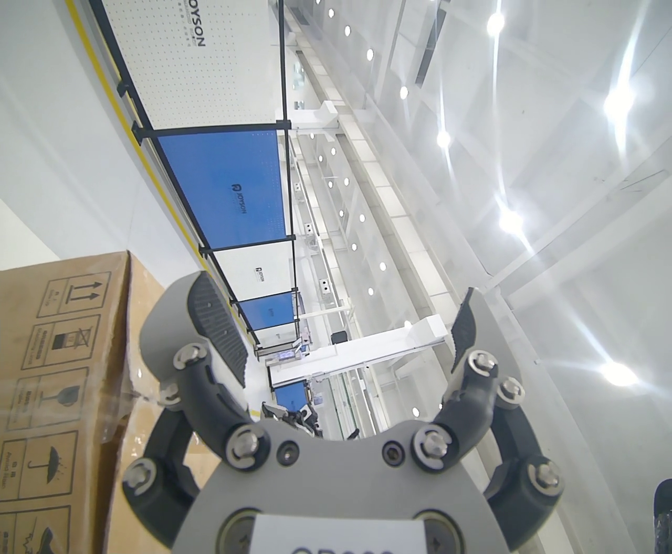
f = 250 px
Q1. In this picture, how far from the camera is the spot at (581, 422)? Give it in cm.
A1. 621 cm, roughly.

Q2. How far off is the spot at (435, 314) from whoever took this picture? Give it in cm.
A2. The spot at (435, 314) sits about 796 cm away.

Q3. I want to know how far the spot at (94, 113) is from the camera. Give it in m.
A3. Maybe 1.31 m.

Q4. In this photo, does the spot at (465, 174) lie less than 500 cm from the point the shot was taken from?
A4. nope

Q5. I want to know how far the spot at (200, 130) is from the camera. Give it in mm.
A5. About 1941 mm.

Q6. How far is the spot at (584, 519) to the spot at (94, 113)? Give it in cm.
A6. Roughly 1233 cm in a straight line.

